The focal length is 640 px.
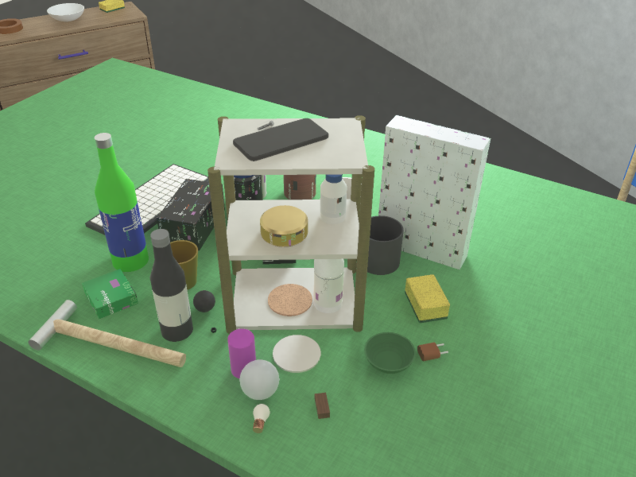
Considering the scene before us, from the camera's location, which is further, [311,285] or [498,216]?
[498,216]

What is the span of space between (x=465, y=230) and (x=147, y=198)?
29.42 inches

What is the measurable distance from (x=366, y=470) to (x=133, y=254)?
2.139ft

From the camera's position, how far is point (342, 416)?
1.067 metres

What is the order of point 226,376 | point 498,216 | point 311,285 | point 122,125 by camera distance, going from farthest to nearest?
1. point 122,125
2. point 498,216
3. point 311,285
4. point 226,376

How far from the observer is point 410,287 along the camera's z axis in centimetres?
126.2

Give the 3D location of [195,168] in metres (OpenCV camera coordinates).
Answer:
(-0.320, -0.183, 1.668)

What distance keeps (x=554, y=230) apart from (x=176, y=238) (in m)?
0.855

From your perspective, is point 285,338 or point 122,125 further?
point 122,125

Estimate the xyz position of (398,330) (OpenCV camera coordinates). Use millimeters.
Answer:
(154, 175, 1223)

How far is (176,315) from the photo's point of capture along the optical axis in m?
1.155

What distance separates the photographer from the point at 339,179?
1.130m

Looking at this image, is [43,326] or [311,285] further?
[311,285]

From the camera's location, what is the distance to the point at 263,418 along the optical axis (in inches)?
40.94

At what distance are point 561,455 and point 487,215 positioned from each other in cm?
64.0

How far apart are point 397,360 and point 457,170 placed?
1.242ft

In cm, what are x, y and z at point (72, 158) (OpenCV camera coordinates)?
(-65.1, -21.2, 170.0)

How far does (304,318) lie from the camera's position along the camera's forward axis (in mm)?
1231

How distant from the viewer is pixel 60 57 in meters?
2.653

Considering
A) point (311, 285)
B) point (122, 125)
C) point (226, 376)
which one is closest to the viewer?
point (226, 376)

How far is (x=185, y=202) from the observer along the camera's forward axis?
4.655 feet

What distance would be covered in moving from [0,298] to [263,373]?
1.963ft

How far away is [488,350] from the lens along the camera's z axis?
3.890ft
